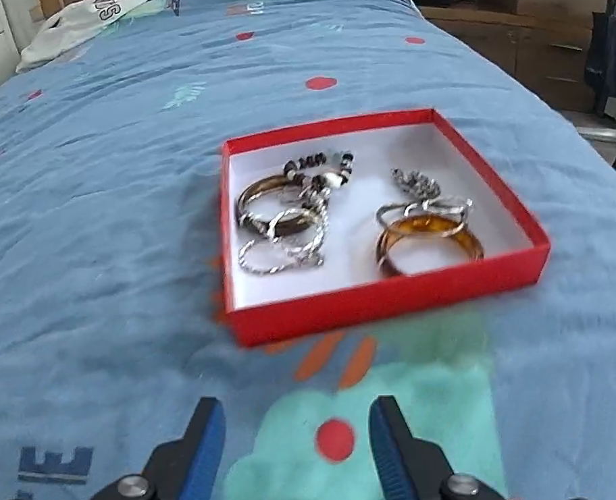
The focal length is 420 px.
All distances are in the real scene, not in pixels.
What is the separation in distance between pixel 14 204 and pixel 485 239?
20.16 inches

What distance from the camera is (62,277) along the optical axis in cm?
30.7

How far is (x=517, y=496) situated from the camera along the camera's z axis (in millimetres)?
158

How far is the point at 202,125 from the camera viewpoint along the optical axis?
1.584ft

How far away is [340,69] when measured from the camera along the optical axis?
59.1 cm

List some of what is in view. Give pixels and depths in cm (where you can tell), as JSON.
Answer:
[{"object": "amber bangle", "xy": [429, 244]}, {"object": "beaded bracelet", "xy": [321, 162]}, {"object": "red box", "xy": [533, 253], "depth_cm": 23.2}, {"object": "bed", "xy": [87, 223], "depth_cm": 35.9}, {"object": "watch", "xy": [413, 180], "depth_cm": 34.5}]

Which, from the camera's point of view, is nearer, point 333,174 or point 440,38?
point 333,174

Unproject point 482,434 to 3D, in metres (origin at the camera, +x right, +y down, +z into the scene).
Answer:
(0.091, 0.092, 0.185)

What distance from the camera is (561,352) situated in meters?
0.210

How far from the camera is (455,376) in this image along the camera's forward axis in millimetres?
210

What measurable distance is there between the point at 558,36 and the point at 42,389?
1941 millimetres

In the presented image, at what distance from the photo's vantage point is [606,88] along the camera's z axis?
48.13 inches

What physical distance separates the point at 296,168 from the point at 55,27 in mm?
1561

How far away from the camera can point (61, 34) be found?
121.6 centimetres

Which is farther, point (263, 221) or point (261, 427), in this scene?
point (263, 221)

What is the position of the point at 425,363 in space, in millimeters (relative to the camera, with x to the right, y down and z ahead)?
(67, 62, 220)

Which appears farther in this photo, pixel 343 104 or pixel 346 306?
pixel 343 104

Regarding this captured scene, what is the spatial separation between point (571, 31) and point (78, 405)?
6.445 ft
